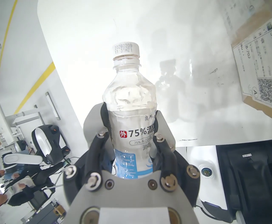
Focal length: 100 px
Is point (66, 99) in front of the white label at pixel (133, 214), as seen from the camera? Reply YES or NO.
Answer: NO.
At what distance from the camera does the grey plate at pixel (131, 191) appear?
Answer: 5.4 centimeters.
What depth would a depth sensor at the camera report for the desk at pixel (96, 42)?
Answer: 22.8 centimeters.
Depth-wise, point (140, 141) or point (187, 76): which comes first?
Answer: Point (140, 141).
Depth comparison between point (59, 36) and point (76, 118): which is farther?
Answer: Point (76, 118).
Find the depth of point (192, 36).
Answer: 15.9 centimeters.
How far back from the lens is point (29, 182)?
Answer: 144.6 centimeters.
